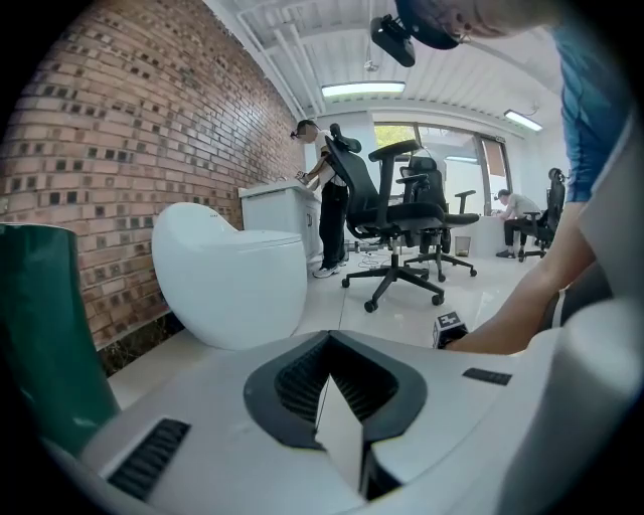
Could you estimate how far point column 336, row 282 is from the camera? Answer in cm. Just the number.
121.6
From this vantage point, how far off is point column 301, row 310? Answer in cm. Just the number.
61.9
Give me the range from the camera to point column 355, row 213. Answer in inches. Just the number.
32.6
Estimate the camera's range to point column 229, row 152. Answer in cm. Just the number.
95.2
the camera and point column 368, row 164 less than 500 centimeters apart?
yes
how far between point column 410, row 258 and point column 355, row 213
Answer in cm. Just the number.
139.0
